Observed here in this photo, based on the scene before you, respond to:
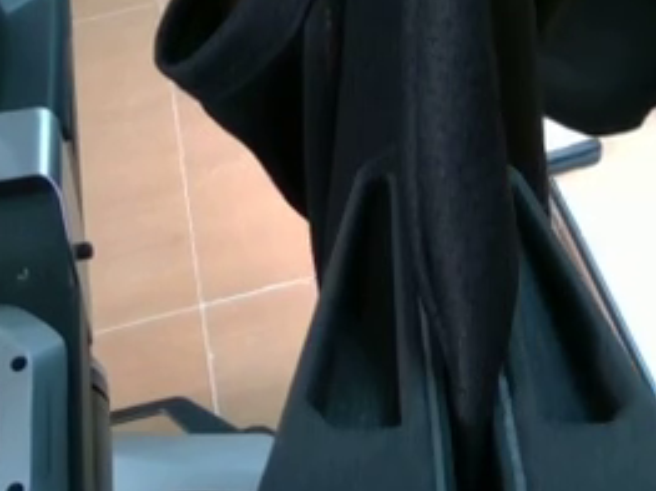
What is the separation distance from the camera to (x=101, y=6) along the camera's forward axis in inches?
69.48

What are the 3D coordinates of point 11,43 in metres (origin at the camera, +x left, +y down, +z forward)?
(0.185, -0.119, 0.475)

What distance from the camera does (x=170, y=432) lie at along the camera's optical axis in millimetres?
1025

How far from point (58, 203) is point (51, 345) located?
0.081m

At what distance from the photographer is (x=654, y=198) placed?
1.378 metres

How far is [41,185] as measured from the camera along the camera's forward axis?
1.402ft

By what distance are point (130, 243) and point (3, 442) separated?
1084 mm

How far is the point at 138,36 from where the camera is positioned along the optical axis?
5.614 ft

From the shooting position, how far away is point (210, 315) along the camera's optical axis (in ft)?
4.329

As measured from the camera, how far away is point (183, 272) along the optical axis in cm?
136.8

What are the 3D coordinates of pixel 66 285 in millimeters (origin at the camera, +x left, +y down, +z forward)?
(132, 20, 417)

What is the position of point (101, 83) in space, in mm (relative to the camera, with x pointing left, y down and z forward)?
(457, -329, 1639)

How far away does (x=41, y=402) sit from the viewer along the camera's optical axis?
37.1 cm

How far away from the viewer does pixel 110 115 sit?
1.589m

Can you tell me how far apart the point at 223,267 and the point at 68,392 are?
0.980m

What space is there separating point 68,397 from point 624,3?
52.1cm
